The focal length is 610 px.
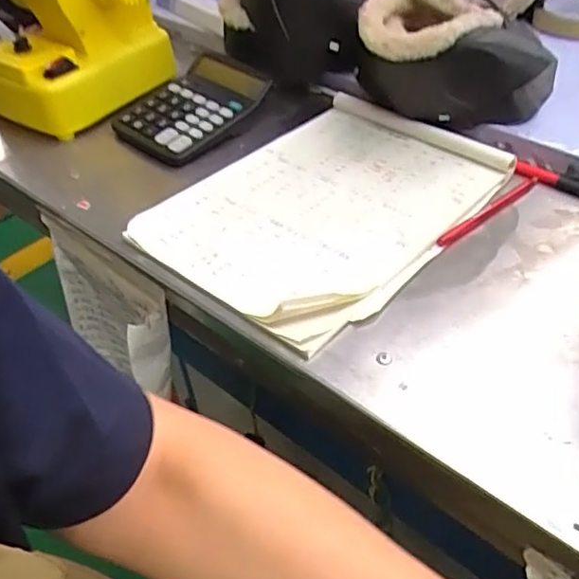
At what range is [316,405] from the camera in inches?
16.91

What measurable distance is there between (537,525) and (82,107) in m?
0.564

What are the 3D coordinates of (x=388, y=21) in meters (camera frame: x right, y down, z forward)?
(0.093, -0.253, 0.579)

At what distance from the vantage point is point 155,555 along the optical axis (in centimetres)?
27.9

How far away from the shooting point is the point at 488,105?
59.8cm

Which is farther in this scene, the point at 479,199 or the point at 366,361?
the point at 479,199

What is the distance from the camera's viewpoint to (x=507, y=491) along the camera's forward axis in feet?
1.126

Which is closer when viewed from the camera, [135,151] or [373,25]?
[373,25]

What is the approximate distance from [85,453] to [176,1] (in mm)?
798

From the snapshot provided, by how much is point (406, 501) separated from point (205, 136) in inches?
15.80

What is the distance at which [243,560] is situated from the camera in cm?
27.0

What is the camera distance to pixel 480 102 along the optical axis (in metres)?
0.591

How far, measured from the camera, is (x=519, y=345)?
417mm

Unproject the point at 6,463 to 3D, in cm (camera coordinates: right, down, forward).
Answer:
(-9.6, 5.9, 21.0)

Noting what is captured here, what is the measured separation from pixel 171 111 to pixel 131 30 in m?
0.111

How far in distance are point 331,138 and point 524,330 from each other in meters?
0.307

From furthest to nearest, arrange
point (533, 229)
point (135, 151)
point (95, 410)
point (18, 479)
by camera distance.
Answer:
point (135, 151)
point (533, 229)
point (95, 410)
point (18, 479)

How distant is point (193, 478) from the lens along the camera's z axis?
0.919ft

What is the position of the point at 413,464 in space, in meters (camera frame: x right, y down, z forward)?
(0.079, 0.111, 0.385)

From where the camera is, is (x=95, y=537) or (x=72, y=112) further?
(x=72, y=112)

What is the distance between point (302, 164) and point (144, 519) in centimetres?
40.2

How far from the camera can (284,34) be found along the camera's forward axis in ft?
2.132

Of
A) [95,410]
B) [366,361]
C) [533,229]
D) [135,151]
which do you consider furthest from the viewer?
[135,151]
